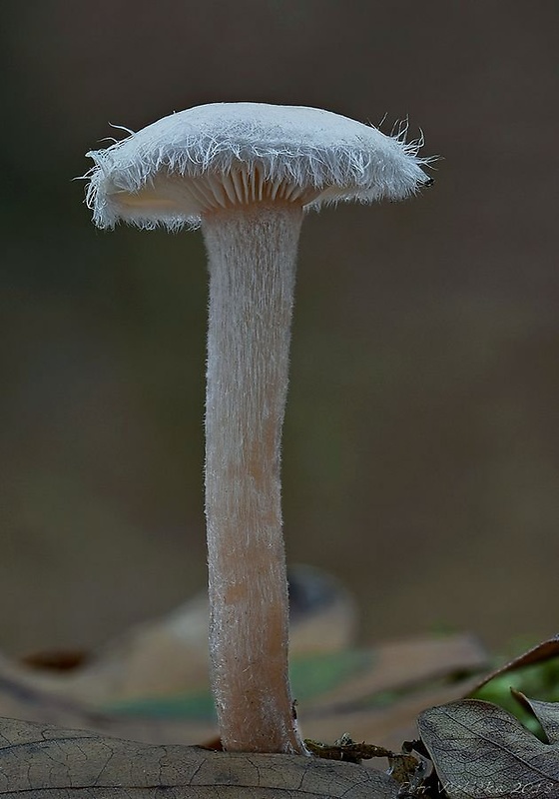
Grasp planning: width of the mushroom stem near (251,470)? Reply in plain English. Around 0.005 meters across.
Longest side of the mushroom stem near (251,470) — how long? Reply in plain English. 0.034 meters, roughly.
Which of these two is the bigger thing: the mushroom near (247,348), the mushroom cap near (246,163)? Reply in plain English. The mushroom is physically larger.
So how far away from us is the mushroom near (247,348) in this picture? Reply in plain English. Close to 0.083 meters.
